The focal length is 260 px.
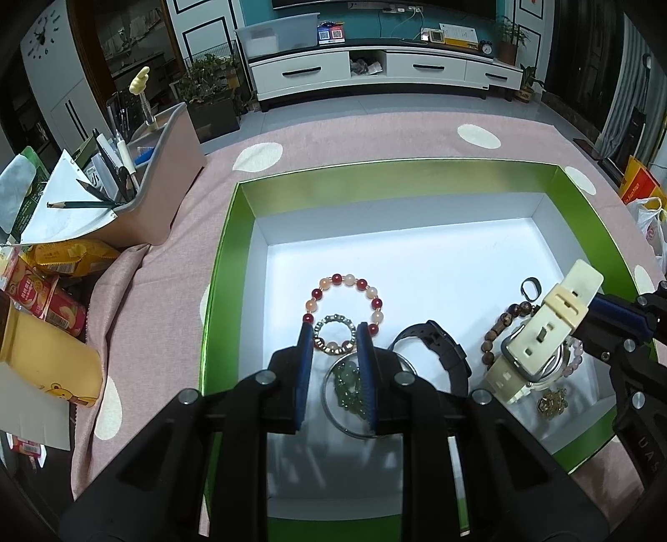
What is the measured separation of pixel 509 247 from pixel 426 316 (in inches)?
4.38

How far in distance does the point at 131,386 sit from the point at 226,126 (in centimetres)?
156.6

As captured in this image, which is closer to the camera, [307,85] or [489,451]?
[489,451]

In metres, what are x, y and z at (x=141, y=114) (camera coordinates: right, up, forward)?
(-0.278, 0.217, 0.245)

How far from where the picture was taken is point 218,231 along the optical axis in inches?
9.48

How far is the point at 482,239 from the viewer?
0.201 m

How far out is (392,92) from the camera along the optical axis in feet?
4.720

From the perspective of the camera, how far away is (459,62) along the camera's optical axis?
1.182m

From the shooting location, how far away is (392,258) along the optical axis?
0.656ft

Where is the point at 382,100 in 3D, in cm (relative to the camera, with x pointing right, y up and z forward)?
(31.9, 105.4, 138.6)

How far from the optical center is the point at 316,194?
175mm

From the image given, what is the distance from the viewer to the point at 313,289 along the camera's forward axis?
192 mm

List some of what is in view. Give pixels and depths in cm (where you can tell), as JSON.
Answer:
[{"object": "green-rimmed white box", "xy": [221, 267], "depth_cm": 12.7}, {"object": "black watch", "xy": [442, 346], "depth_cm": 14.5}, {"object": "box floor", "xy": [396, 250], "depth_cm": 20.3}, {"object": "yellow carton", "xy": [42, 359]}, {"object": "small silver bead bracelet", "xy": [334, 321]}, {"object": "pink spotted cloth", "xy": [375, 138], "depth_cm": 30.7}]

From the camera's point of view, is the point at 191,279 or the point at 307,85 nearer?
the point at 191,279

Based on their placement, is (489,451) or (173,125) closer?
(489,451)

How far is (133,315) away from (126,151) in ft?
0.593

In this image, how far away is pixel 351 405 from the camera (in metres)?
0.138

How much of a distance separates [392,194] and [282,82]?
5.142 feet
